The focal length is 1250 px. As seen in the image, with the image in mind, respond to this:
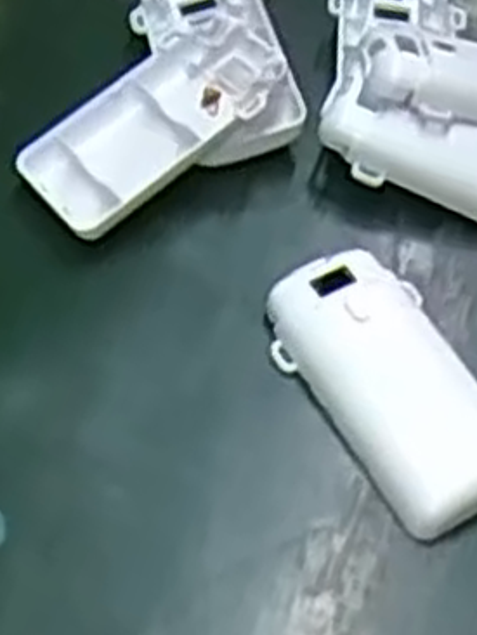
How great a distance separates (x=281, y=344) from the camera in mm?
398

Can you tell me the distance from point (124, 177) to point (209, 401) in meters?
0.082

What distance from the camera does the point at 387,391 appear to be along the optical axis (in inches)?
15.07

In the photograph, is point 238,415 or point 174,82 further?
point 174,82

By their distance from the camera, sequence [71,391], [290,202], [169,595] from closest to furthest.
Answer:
1. [169,595]
2. [71,391]
3. [290,202]

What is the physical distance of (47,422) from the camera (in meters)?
0.387

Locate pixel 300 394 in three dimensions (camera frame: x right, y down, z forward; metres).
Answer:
(0.020, 0.024, 0.396)

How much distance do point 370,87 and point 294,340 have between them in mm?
95

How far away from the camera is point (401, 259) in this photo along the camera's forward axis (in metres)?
0.425

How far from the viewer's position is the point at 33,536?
0.365 meters

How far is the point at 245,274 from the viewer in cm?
42.5

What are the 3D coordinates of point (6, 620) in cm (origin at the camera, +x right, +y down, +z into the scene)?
(-6.2, 8.0, 35.1)

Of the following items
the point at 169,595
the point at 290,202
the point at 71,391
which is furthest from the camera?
the point at 290,202

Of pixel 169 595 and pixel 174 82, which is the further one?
pixel 174 82

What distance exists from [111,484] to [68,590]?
0.033 metres

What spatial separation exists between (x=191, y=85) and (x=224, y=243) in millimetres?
60

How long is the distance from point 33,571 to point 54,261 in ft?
0.361

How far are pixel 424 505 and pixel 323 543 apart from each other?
0.102 ft

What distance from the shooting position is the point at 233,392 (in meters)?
0.399

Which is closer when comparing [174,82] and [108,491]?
[108,491]

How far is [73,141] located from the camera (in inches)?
17.03

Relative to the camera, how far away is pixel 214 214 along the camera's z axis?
437 mm

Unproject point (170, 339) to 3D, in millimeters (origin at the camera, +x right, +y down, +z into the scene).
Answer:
(-22, 7, 408)
